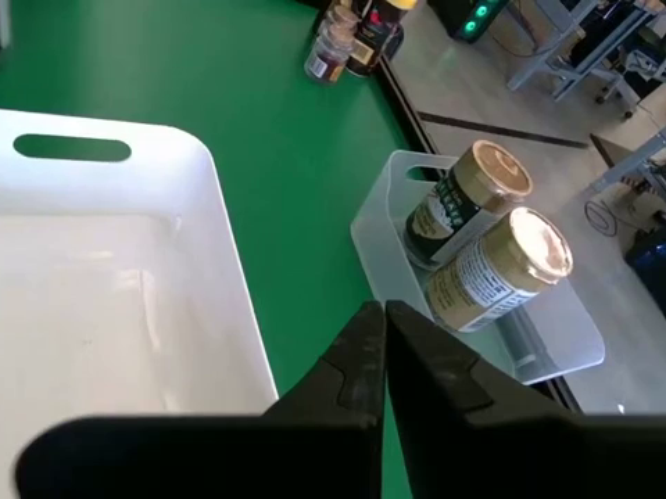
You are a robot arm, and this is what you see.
### How far is the surface at (576, 236) from where the picture was taken, in inches? Return JSON.
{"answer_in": 93.0}

### Next: depth of the surface at (543, 90) minus depth of the surface at (247, 392). Report lengths in inches. Return JSON.
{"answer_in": 123.5}

### camera to the surface at (423, 140) distance pls
Report lengths in inches. Return JSON.
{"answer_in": 20.2}

